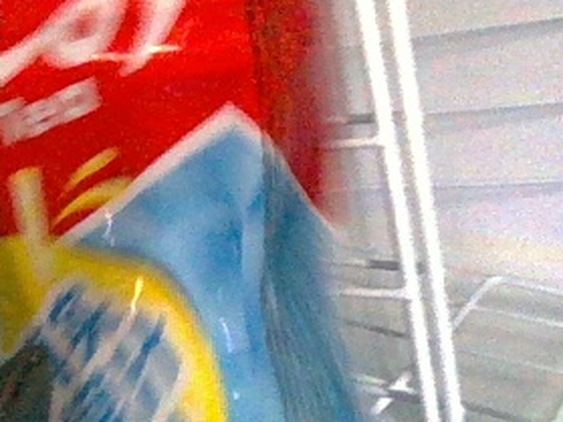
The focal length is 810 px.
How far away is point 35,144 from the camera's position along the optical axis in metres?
0.097

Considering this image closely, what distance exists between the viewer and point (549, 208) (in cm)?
41.5

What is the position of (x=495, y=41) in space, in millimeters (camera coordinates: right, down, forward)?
(106, -84, 400)

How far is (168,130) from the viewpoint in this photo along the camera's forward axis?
0.321 ft

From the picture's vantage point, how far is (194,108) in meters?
0.098

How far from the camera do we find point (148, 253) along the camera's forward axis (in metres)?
0.101

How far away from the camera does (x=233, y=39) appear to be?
98mm

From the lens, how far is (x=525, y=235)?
0.428 metres

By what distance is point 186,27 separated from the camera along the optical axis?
0.313ft

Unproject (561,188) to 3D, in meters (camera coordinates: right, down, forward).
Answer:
(0.141, -0.011, 0.409)

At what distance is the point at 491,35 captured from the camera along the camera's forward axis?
1.312ft
